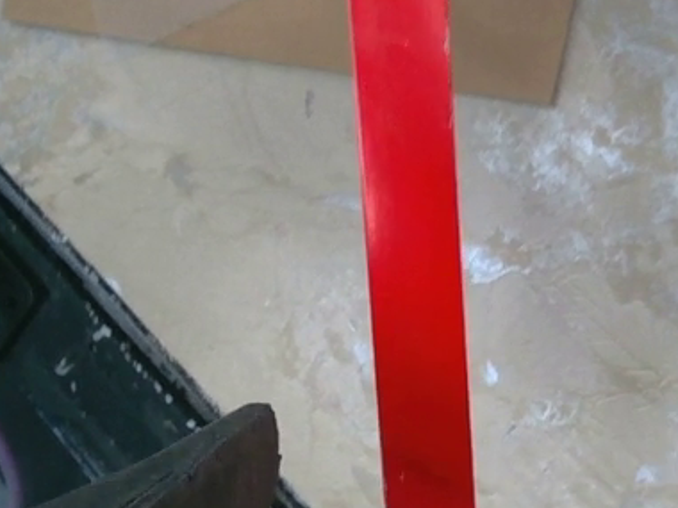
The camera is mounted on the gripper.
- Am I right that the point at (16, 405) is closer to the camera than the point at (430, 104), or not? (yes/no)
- No.
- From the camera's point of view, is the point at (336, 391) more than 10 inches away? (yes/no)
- Yes.
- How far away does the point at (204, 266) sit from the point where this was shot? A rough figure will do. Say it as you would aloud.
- Sixteen inches.
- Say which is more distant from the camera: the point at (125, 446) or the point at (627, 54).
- The point at (125, 446).
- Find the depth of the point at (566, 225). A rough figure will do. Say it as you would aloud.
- Twelve inches.
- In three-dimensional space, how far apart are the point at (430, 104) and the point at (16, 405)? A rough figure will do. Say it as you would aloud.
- Fourteen inches.
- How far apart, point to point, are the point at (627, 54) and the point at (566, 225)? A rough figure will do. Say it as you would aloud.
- Three inches.
